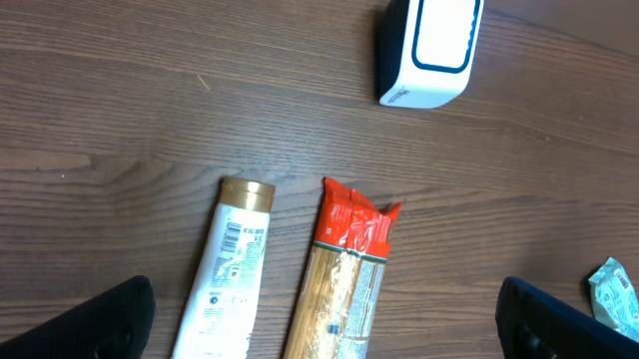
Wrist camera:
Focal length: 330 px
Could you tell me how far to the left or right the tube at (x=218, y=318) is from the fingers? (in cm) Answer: Left by 9.0cm.
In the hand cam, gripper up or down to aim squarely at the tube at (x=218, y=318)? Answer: Down.
